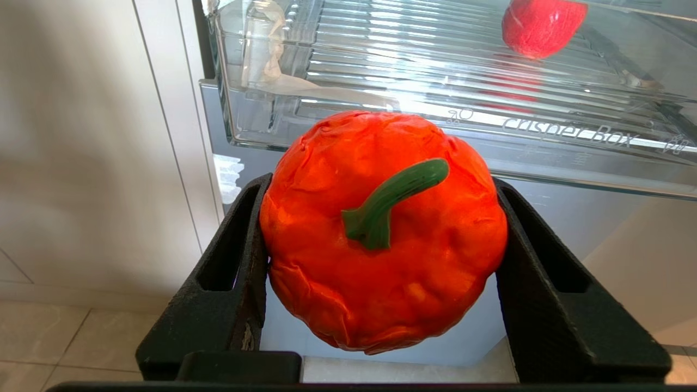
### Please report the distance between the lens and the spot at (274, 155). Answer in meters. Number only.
0.508

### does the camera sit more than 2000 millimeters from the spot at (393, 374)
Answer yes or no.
no

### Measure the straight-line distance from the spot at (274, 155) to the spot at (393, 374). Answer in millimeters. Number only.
759

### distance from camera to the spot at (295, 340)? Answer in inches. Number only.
37.0

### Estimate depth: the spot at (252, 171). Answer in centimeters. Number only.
52.7

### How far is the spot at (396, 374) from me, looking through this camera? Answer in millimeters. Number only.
973

